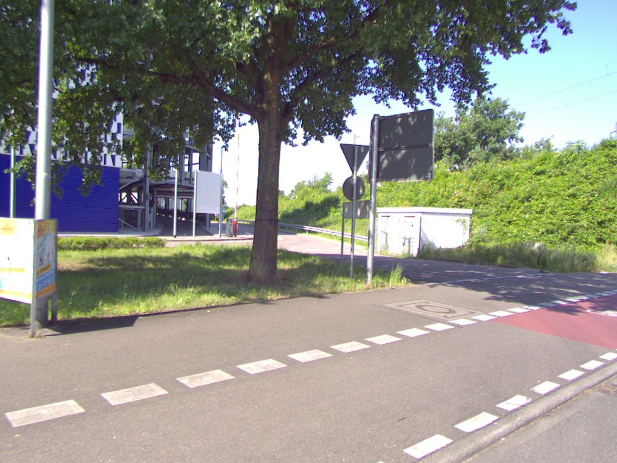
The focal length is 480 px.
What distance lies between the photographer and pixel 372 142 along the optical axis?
448 inches

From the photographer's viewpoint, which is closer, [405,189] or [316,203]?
[405,189]

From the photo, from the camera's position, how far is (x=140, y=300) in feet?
26.0

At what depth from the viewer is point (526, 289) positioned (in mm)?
12223

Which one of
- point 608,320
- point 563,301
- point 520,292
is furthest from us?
point 520,292

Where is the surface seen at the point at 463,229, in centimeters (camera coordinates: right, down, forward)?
(826, -10, 2757)

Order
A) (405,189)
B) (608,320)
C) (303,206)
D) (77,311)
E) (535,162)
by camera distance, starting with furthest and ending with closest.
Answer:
(303,206) → (405,189) → (535,162) → (608,320) → (77,311)

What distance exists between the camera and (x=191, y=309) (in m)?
6.98

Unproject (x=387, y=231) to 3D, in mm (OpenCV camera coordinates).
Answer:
(4686, 46, 30392)

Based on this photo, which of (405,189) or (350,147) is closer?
(350,147)

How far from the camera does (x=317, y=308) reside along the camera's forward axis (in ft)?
25.7

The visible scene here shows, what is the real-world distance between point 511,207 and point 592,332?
81.8 feet

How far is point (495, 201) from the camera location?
108 feet

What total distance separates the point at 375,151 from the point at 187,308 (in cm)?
591

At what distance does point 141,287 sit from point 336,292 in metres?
4.26

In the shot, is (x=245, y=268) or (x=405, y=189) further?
(x=405, y=189)

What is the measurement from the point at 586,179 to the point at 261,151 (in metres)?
24.4

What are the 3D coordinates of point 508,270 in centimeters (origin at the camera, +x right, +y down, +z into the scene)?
(670, 127, 1746)

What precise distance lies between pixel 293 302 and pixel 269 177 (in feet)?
12.5

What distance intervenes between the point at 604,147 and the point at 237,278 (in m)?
28.3

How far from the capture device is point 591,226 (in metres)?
25.1

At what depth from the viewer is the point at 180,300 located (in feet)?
24.5

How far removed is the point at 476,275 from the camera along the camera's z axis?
14883mm
